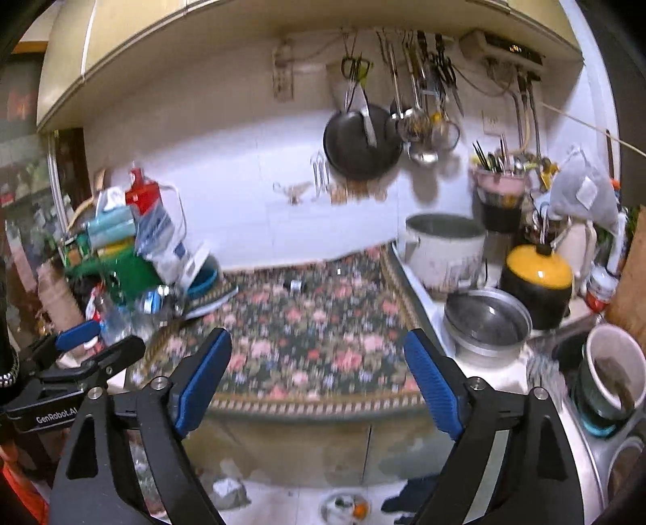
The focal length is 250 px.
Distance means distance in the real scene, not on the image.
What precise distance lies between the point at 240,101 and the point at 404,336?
0.79m

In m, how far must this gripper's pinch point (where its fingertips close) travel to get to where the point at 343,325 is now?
0.47

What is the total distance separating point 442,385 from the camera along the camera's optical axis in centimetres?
7.5

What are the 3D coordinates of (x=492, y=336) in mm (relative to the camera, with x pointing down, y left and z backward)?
(147, -373, -415)

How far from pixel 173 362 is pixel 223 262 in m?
0.43

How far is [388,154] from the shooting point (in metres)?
0.62

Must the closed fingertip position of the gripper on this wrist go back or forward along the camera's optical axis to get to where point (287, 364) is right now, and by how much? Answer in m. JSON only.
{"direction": "forward", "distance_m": 0.353}

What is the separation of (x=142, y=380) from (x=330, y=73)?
35.78 inches

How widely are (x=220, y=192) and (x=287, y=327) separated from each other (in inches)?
19.11

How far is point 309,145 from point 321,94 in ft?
0.55

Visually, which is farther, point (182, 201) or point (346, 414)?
point (182, 201)

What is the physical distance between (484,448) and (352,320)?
0.55 m

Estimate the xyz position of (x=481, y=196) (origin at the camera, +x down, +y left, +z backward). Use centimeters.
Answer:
(-21.8, -51.0, -62.4)

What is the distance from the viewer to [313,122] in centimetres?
63.9

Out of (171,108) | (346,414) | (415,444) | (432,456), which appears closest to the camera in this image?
(346,414)

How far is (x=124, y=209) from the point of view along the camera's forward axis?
584 millimetres

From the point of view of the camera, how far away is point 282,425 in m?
0.37

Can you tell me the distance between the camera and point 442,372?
80 millimetres

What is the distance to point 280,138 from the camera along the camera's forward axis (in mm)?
664

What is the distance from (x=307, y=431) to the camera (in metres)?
0.42

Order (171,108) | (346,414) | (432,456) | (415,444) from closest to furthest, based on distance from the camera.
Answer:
(346,414) < (415,444) < (432,456) < (171,108)

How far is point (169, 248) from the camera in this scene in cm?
68.7

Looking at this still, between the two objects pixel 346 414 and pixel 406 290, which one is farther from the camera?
pixel 406 290

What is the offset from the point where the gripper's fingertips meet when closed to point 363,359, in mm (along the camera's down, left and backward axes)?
(151, -94, -342)

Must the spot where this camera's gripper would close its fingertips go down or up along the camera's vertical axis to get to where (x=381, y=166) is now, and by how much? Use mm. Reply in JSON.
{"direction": "up", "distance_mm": 323}

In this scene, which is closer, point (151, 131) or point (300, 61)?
point (300, 61)

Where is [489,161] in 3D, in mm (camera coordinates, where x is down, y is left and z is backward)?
(-296, -483, -524)
